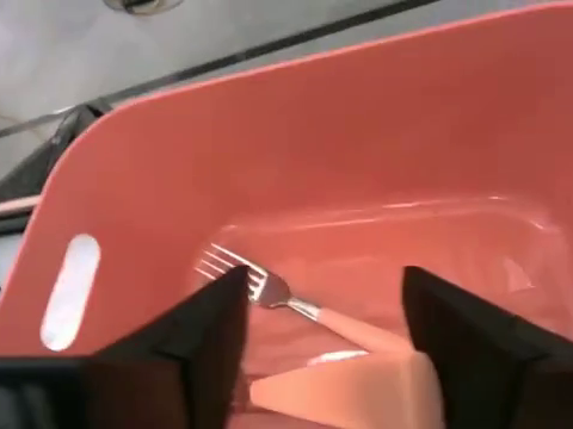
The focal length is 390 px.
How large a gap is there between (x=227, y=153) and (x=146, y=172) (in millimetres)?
51

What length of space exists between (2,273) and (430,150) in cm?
39.7

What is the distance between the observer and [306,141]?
0.222m

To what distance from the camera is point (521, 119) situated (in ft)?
0.596

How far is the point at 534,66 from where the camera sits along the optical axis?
0.157 metres

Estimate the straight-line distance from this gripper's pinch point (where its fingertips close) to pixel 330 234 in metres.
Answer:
0.140

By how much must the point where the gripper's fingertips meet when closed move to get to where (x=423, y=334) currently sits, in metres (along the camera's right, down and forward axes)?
(0.020, 0.010, -0.017)

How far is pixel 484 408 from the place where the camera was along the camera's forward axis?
0.225 feet

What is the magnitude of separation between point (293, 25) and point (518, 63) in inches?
75.14

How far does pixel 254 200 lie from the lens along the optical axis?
0.861ft

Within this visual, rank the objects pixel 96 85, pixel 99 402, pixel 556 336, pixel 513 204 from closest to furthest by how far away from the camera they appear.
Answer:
pixel 99 402 < pixel 556 336 < pixel 513 204 < pixel 96 85

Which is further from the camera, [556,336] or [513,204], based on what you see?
[513,204]

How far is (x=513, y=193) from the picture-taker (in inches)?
8.19

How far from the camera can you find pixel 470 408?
0.073 m

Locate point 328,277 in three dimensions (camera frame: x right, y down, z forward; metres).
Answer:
(0.026, 0.038, 0.234)

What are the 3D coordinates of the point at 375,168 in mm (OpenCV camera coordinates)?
(52, -27, 226)

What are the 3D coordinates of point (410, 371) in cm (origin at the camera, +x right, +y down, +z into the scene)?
(2.5, 3.2, 7.8)

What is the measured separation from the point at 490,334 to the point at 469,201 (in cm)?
17.3

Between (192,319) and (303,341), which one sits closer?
(192,319)

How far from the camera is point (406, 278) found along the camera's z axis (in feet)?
0.342

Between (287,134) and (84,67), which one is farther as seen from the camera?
(84,67)

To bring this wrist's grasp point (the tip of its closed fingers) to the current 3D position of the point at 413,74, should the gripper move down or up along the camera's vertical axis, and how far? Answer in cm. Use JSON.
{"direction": "up", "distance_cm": 8.4}

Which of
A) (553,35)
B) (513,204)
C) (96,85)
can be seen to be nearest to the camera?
(553,35)

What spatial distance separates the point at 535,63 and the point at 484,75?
20 mm

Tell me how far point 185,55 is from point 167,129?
81.07 inches

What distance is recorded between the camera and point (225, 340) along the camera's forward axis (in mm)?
81

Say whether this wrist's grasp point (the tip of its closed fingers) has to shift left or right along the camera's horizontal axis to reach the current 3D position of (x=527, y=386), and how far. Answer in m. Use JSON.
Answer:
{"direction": "right", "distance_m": 0.024}
